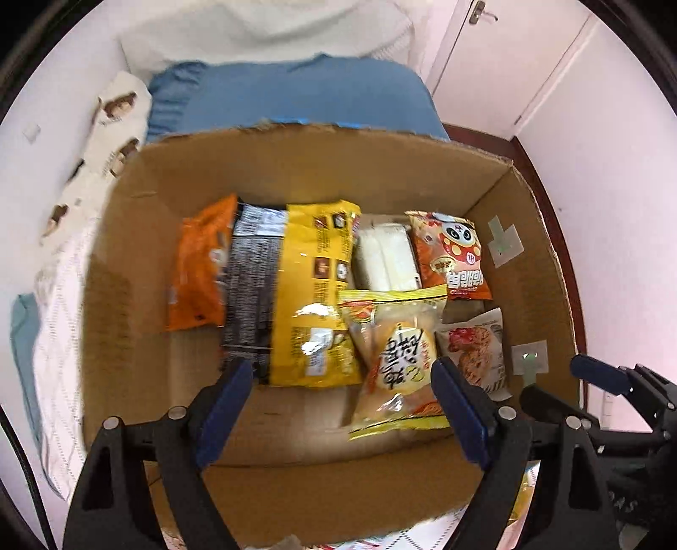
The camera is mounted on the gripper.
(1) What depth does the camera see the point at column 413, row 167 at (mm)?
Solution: The point at column 413, row 167 sits about 194 millimeters away.
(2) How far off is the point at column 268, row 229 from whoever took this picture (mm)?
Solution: Approximately 196 millimeters.
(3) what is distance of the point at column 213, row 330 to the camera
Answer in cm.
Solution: I'd say 19.3 centimeters.
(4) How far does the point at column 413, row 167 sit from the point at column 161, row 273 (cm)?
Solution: I'd say 22.8 centimeters.
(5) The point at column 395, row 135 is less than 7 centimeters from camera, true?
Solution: No.
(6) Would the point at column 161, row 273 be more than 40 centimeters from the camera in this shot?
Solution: No.
